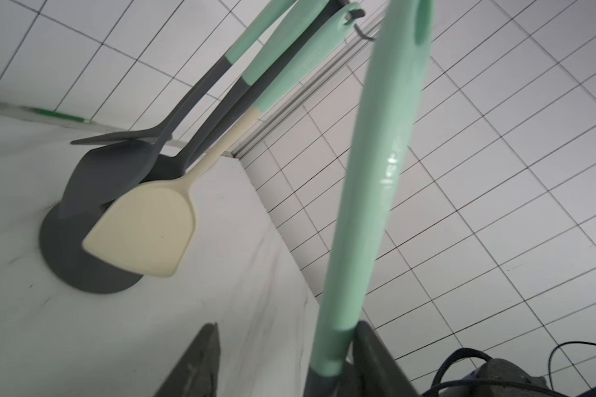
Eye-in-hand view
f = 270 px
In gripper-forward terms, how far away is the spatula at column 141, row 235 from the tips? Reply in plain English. The fingertips would draw even with the spatula at column 141, row 235 after a forward move of 16.9 centimeters.
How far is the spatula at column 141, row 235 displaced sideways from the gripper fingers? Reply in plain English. Seen from the wrist camera, the spatula at column 141, row 235 is offset from the fingertips by 14.6 centimeters to the left.
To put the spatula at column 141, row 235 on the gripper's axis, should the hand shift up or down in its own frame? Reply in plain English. In the end effector's frame, the vertical direction toward the spatula at column 141, row 235 is down.
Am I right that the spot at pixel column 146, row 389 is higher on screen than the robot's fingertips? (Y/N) N.
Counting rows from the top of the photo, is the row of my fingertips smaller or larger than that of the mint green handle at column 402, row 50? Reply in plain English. The row number is larger for the fingertips.
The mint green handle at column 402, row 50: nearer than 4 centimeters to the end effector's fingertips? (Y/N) N
